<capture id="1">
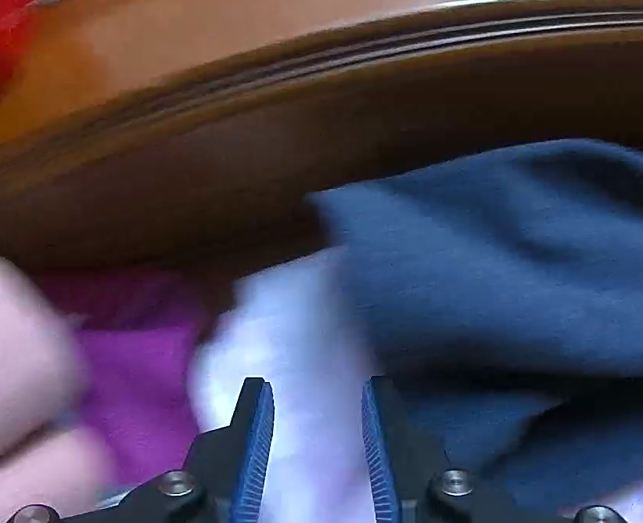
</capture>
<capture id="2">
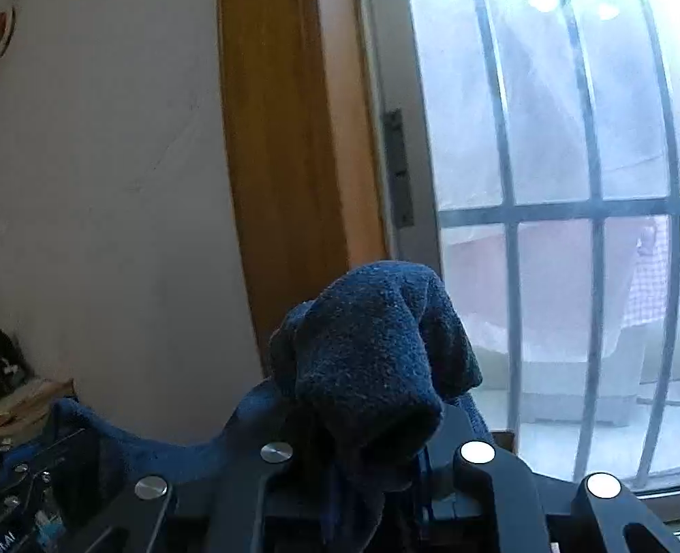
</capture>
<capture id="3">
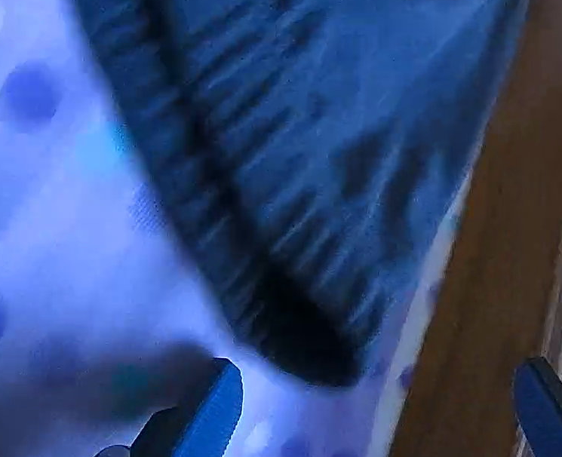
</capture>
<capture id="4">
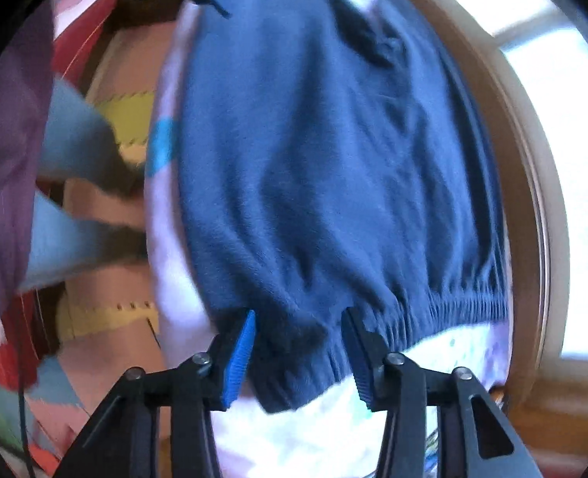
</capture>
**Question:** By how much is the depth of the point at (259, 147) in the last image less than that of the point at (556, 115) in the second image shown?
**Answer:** 29.1 cm

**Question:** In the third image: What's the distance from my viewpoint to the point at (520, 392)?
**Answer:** 9.7 cm

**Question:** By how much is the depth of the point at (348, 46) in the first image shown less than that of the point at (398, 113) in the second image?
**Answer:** 28.0 cm

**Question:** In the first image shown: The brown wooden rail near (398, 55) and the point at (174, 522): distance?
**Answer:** 12.7 cm

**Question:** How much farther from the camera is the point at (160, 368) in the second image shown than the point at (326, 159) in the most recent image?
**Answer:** 35.6 cm

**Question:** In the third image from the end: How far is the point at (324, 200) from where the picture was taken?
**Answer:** 32.9 cm

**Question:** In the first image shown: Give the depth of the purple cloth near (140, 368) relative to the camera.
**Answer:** 16.3 cm

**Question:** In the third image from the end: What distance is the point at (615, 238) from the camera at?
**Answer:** 42.4 cm

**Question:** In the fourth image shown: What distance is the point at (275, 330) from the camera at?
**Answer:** 12.1 cm

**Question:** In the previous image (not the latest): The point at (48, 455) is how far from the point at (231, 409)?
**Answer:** 4.9 cm

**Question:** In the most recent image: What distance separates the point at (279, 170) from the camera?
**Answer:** 13.6 cm

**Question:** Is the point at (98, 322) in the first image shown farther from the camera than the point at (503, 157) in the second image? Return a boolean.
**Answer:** false

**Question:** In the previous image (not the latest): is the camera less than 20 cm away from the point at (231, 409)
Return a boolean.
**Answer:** true

